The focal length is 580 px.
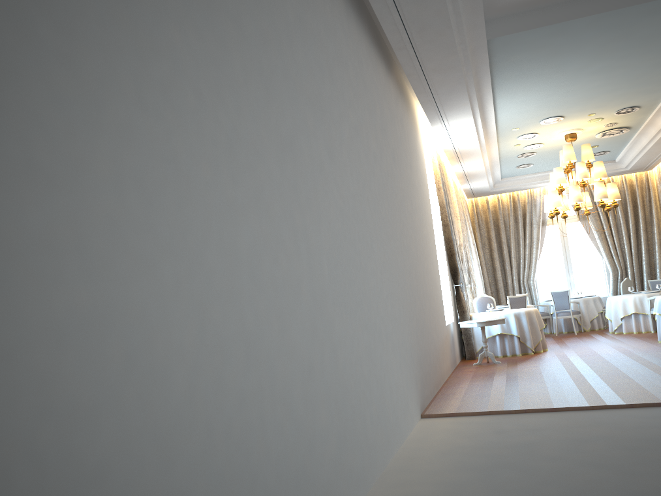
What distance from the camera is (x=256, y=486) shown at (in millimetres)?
2429

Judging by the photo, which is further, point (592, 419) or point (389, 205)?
point (389, 205)

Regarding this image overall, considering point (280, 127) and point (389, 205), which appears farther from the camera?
point (389, 205)

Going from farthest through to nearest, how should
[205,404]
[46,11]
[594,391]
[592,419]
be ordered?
[594,391], [592,419], [205,404], [46,11]

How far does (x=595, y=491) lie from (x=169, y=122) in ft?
10.7

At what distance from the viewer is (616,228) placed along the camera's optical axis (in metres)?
16.0

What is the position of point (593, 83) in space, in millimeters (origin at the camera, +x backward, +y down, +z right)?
(-9131, -2598, 4146)

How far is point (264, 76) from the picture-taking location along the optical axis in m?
3.16

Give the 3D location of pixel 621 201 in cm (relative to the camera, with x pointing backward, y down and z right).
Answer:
(-1622, -131, 815)

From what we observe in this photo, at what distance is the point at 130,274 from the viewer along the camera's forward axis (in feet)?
5.94

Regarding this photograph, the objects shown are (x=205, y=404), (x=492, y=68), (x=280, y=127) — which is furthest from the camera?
(x=492, y=68)

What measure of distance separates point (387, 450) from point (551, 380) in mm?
3804

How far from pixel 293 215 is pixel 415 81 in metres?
4.87

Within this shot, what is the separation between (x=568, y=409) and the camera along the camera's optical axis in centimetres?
586

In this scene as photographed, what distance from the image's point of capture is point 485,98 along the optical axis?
360 inches

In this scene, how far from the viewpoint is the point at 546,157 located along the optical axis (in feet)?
46.1

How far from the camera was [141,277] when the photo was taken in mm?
1865

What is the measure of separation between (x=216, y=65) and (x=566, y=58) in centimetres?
684

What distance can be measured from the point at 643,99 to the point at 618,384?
5858mm

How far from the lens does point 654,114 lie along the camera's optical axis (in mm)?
11121

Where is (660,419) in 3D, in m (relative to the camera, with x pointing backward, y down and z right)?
(-5.12, 1.52, 2.91)

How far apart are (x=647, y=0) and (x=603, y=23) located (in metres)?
0.52

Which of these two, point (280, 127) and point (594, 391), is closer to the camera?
point (280, 127)
